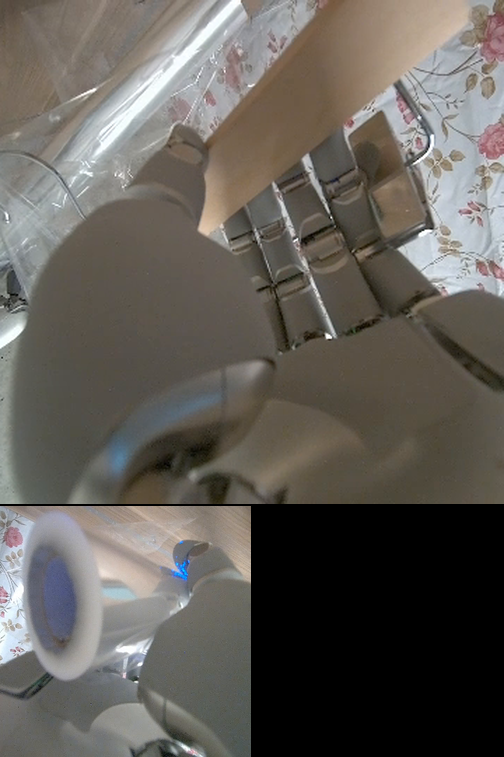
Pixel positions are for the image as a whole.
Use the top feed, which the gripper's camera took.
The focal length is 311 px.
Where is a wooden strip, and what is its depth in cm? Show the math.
Pixel: (317, 104)
Edges: (283, 53), (342, 125)
Size in the image = sqrt((342 - 283)**2 + (125 - 53)**2) = 93 px
Actual size ~ 3.0 cm
Depth = focal length * actual size / size in the image = 311 * 3.0 / 93 = 10.0 cm
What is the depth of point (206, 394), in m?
0.048
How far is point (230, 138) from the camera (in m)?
0.114
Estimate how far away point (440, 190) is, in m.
0.590
